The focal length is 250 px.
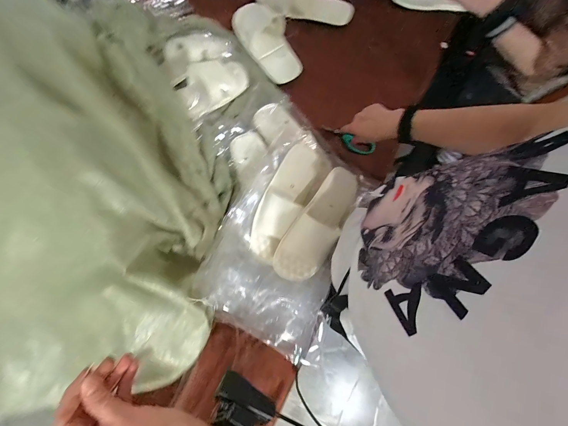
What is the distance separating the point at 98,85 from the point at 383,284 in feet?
1.92

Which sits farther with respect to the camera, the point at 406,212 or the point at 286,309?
the point at 286,309

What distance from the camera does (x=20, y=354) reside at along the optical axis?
438 mm

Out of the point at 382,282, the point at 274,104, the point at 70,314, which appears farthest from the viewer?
the point at 274,104

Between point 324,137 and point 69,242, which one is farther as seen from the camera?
point 324,137

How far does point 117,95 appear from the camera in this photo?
504 mm

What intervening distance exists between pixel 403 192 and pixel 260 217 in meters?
0.29

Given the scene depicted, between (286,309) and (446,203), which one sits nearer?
(446,203)

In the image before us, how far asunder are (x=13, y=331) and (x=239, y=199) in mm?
461

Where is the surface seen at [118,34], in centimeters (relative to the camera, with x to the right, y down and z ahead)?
(-33.5, -36.2, 50.1)

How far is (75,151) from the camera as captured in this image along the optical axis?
43.0 centimetres

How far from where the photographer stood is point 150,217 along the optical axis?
1.489 feet

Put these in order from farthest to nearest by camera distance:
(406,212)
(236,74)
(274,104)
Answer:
(236,74)
(274,104)
(406,212)

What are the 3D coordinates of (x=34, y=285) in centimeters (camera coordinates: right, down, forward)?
(-45.3, 13.2, 44.9)

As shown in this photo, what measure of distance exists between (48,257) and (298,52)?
2.704 feet

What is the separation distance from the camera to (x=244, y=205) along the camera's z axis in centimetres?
55.1

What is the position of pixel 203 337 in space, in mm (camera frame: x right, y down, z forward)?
(-166, 257, 509)

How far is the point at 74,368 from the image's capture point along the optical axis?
1.495 feet

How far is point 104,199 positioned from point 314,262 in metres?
0.42

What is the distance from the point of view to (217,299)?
0.55 m

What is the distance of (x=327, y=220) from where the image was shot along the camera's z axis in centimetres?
55.9

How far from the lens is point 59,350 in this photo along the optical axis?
0.45 metres

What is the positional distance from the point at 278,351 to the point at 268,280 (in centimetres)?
14.7
